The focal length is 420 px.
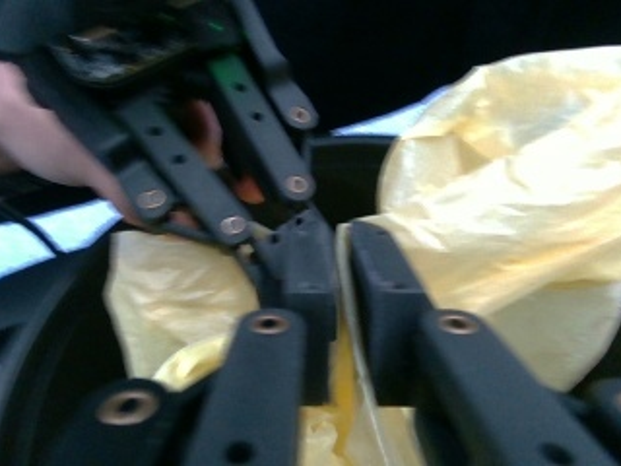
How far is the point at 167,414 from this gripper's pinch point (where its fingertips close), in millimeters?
65

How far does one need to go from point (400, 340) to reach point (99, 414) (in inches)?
2.01

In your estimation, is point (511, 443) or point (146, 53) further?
point (146, 53)

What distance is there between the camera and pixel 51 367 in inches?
6.70

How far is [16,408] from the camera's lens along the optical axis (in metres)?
0.154

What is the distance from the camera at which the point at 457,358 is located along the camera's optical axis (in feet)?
0.206

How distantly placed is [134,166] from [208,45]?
0.047m

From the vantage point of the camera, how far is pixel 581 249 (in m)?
0.125

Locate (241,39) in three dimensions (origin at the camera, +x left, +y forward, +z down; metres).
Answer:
(0.024, 0.145, -0.067)

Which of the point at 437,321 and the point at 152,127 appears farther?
the point at 152,127

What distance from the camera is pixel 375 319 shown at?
0.258ft

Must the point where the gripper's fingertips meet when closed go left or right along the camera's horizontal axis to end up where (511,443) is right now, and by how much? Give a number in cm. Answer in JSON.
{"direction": "right", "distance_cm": 1.7}

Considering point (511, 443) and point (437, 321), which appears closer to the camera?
point (511, 443)

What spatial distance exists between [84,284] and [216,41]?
0.123 metres

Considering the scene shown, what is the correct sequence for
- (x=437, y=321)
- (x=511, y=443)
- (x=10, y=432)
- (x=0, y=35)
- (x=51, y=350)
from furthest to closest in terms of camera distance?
(x=51, y=350) > (x=10, y=432) > (x=0, y=35) > (x=437, y=321) > (x=511, y=443)

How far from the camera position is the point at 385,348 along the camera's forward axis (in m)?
0.080

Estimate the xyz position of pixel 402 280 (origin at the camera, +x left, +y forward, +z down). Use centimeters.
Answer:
(-1.7, 8.1, 0.9)

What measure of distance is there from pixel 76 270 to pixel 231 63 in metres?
0.116

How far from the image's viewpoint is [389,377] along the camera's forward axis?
81mm

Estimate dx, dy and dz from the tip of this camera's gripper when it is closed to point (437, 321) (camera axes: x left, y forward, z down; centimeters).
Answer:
(-1.6, -4.1, 0.8)

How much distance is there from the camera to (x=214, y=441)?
4.9cm

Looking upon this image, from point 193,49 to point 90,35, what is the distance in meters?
0.031

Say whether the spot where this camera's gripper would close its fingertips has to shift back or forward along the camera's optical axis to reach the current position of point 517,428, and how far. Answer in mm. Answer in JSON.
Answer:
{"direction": "back", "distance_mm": 62}

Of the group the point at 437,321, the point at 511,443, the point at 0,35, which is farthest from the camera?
the point at 0,35

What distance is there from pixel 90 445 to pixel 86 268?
0.524 ft

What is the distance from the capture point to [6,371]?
156 millimetres

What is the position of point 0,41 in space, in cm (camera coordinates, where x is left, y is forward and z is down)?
(9.0, 11.9, -5.6)
